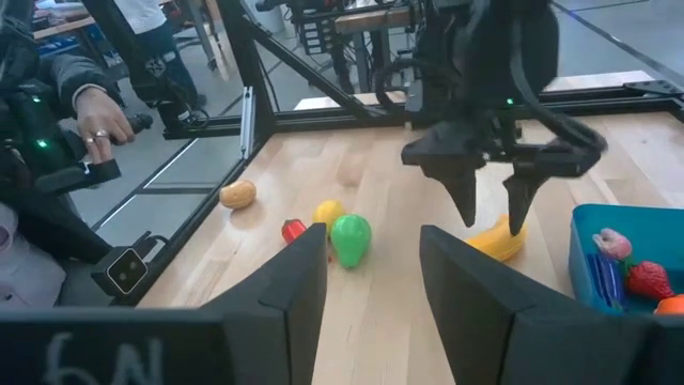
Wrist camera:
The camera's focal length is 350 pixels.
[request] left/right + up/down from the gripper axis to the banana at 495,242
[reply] Right 15.3 cm, down 12.5 cm.
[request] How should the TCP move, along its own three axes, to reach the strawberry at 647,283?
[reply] Right 25.6 cm, down 12.5 cm, forward 15.6 cm.
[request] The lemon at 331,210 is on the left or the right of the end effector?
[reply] Left.
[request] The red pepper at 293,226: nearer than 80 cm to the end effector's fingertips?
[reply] Yes.
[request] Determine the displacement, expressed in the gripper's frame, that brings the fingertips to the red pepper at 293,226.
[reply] Left 7.3 cm, down 14.4 cm, forward 30.6 cm.
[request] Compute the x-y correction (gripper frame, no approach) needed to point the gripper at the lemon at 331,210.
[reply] Left 2.4 cm, down 12.3 cm.
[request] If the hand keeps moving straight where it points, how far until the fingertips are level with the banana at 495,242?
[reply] Approx. 23.0 cm.
